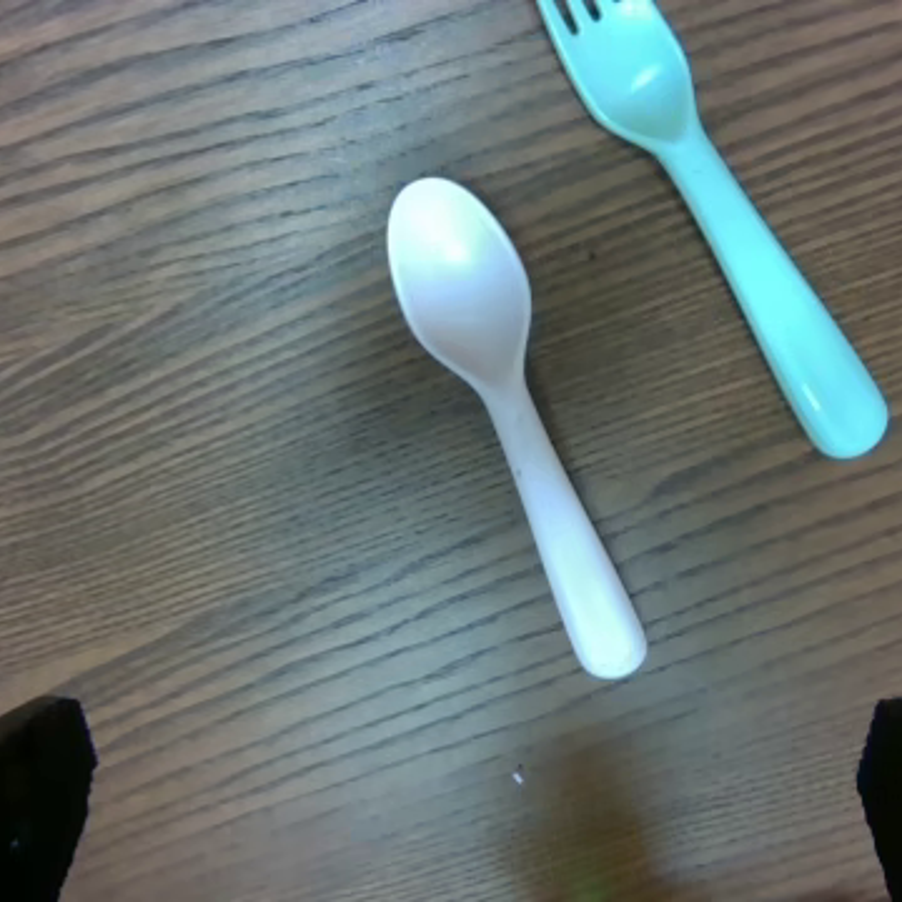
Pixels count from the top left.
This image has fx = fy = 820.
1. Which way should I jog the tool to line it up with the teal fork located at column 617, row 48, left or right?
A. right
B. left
A
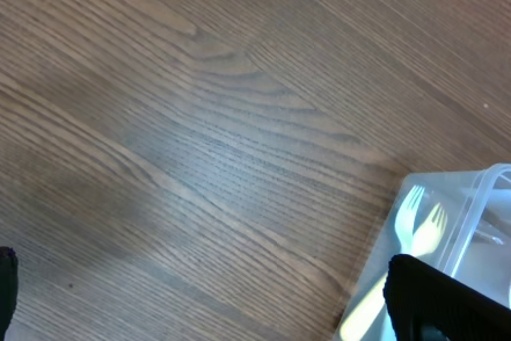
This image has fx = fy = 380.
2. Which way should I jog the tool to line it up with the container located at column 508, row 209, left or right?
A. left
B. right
B
